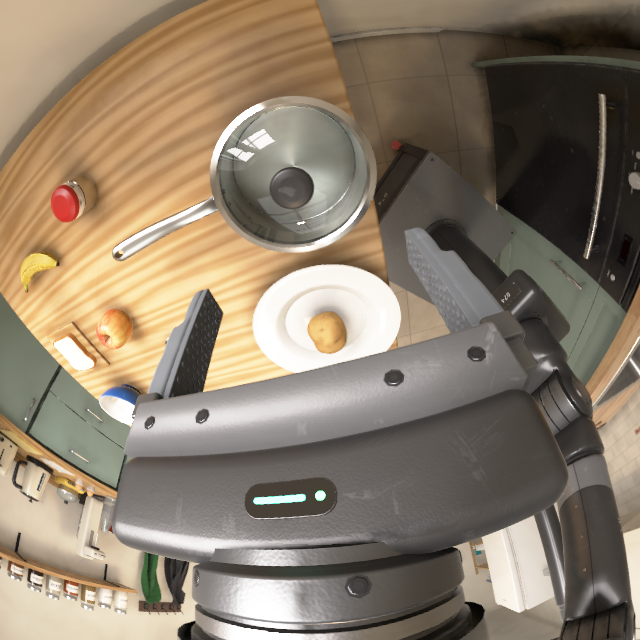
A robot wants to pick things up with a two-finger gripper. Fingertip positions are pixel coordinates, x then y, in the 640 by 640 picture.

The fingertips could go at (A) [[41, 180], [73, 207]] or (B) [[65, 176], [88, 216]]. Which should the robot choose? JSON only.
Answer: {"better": "B", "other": "finger_hits_object"}

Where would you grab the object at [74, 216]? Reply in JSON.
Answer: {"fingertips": [[65, 175], [83, 220]]}

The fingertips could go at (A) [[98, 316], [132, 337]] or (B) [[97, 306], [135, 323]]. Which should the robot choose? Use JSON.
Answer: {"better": "A", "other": "slips"}

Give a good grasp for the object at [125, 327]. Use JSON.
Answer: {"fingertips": [[97, 315], [132, 340]]}

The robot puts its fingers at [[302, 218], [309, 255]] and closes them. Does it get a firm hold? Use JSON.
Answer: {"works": true}

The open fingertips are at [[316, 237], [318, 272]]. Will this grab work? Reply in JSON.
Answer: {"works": false, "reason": "finger_hits_object"}

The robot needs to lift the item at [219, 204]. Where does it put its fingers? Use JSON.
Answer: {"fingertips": [[350, 180], [378, 184]]}

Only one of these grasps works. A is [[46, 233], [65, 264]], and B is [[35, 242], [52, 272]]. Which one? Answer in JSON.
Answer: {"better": "B", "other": "slips"}

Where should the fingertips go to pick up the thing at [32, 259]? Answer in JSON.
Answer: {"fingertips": [[27, 250], [42, 273]]}

